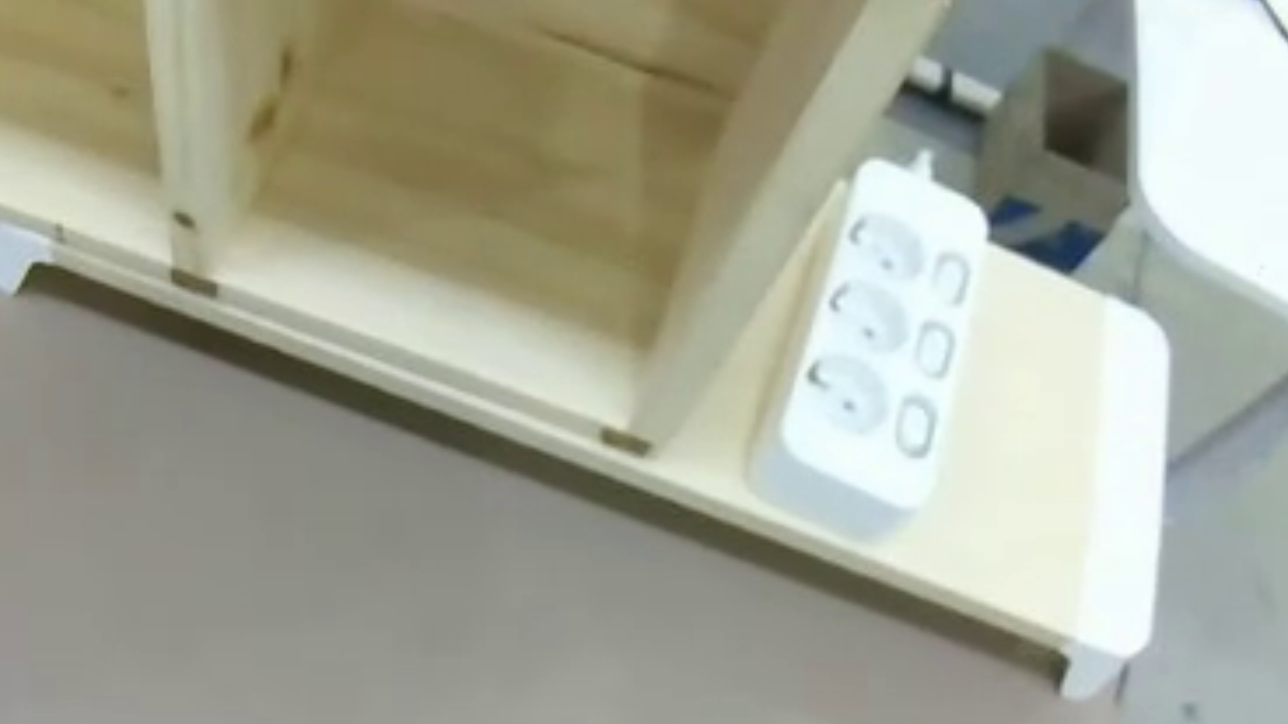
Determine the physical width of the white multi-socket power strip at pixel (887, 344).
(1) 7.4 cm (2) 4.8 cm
1

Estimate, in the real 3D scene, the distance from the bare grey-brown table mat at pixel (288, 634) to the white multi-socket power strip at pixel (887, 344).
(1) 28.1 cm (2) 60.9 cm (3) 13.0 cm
1

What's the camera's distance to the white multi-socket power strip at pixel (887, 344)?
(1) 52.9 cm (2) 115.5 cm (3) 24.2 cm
1

